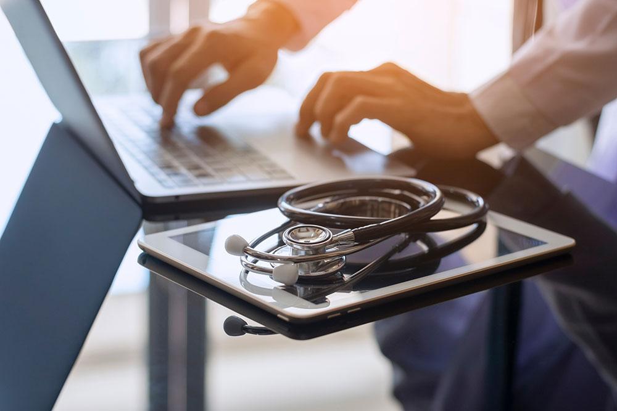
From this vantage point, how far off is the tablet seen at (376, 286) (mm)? Its depth is about 635 millimeters.
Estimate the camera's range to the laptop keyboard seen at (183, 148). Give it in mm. The camera is 945 millimeters from the laptop keyboard seen at (183, 148).
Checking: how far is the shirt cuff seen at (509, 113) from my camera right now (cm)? Somewhere near 101.5 centimeters.
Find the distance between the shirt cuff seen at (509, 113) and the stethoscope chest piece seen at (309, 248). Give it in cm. Best guess: 43.7 centimeters.
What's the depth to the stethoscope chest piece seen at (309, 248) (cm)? I'd estimate 63.2 centimeters.
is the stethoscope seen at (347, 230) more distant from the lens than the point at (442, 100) No
